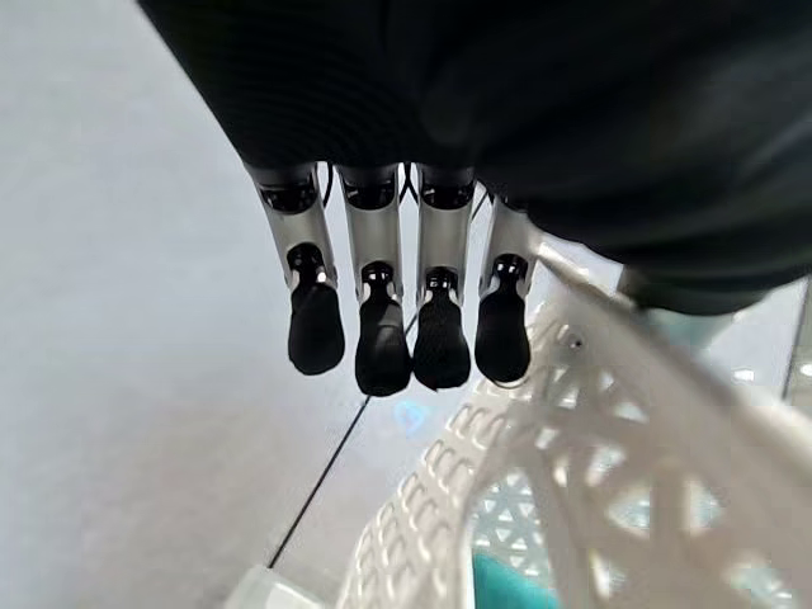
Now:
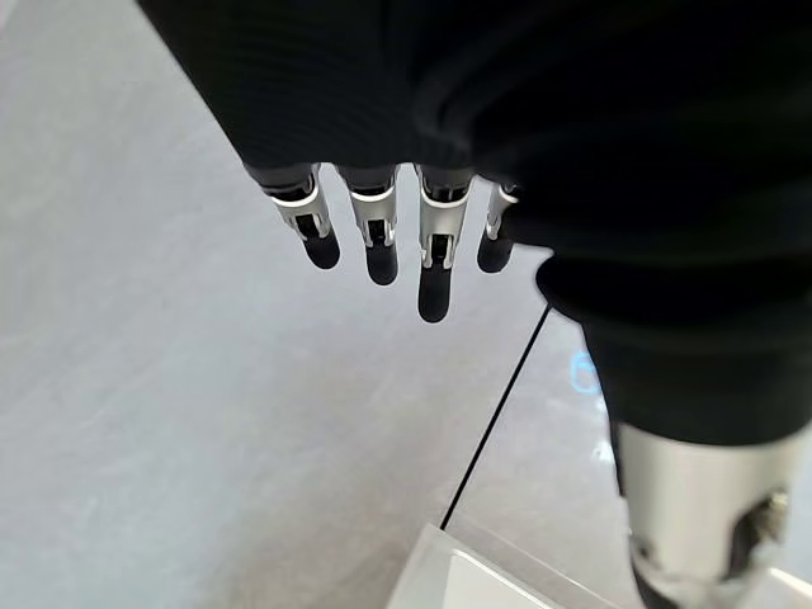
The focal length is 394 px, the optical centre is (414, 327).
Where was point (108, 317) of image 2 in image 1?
[28, 337]
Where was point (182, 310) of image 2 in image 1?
[110, 339]
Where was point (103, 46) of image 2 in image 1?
[58, 73]
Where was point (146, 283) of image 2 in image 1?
[75, 309]
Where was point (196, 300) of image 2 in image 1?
[127, 331]
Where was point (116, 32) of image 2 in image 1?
[74, 63]
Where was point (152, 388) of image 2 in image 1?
[69, 411]
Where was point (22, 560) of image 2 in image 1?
out of view
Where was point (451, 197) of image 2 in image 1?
on the gripper
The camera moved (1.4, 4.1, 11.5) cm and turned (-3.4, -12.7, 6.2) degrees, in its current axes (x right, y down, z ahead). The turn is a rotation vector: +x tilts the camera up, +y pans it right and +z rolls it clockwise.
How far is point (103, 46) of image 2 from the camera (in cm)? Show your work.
Same point in image 1: (58, 73)
Lens distortion: small
With the camera's turn undone = (58, 73) rotated by (3.4, 12.7, -6.2) degrees = (162, 114)
Disparity in y = 114 - 46 = 68 px
Pixels from centre = 114 - 327 = -213 px
Depth = (focal length * move down - pixels from centre * move ahead) / disparity = (394 * 4.1 - (-213) * 11.5) / 68 = (1615.4 - (-2449.5)) / 68 = 4064.9 / 68 = 59.8 cm
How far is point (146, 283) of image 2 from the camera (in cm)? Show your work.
Same point in image 1: (75, 309)
Lens distortion: small
With the camera's turn undone = (75, 309) rotated by (3.4, 12.7, -6.2) degrees = (203, 317)
Disparity in x = 203 - 146 = 57 px
Pixels from centre = 203 - 414 = -211 px
Depth = (focal length * move right - pixels from centre * move ahead) / disparity = (394 * 1.4 - (-211) * 11.5) / 57 = (551.6 - (-2426.5)) / 57 = 2978.1 / 57 = 52.2 cm
